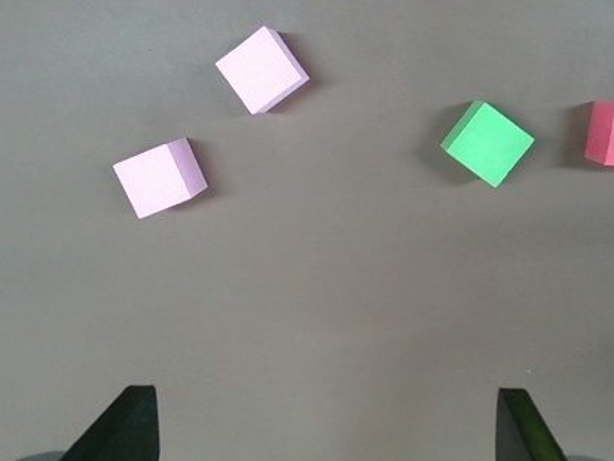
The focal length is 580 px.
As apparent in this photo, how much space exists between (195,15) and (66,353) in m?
0.427

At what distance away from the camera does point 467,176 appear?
1.999 feet

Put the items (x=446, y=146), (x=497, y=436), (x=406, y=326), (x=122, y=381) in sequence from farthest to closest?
1. (x=122, y=381)
2. (x=406, y=326)
3. (x=446, y=146)
4. (x=497, y=436)

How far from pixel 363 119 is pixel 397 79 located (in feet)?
0.182

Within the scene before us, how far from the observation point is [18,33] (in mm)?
635

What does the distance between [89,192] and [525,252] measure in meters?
0.492

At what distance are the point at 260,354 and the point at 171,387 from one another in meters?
0.119

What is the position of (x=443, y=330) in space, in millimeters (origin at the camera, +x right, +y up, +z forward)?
(158, -115, 658)

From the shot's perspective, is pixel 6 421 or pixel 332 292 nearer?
pixel 332 292

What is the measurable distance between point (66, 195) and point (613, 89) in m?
0.608

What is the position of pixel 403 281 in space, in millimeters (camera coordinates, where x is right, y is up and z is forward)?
(110, -58, 649)

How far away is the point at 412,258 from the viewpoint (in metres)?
0.641

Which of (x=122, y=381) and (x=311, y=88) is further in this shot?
(x=122, y=381)

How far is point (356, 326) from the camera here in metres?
0.670

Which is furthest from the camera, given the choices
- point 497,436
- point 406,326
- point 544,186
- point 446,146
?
point 406,326

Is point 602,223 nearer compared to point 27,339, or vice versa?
point 602,223

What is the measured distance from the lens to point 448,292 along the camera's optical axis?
64.5cm

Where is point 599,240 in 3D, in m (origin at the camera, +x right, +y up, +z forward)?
(0.323, -0.011, 0.607)

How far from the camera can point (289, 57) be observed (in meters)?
0.566

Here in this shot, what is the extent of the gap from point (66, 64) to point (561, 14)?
0.524m

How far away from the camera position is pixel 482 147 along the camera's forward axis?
0.542 meters

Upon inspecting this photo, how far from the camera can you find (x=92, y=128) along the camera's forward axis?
65.1 centimetres

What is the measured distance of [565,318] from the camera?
0.635 m
